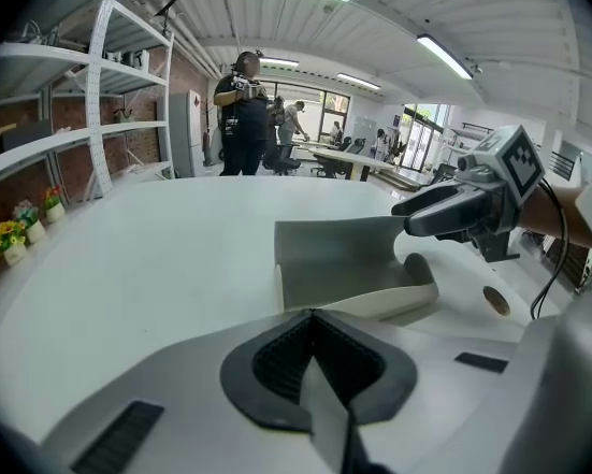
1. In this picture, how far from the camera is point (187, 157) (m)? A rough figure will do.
approximately 2.12 meters
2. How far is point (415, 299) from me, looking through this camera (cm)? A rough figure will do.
approximately 13 centimeters
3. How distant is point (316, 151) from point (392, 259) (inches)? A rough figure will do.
approximately 64 inches
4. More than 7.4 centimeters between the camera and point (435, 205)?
yep
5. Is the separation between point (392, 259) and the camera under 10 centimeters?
nope
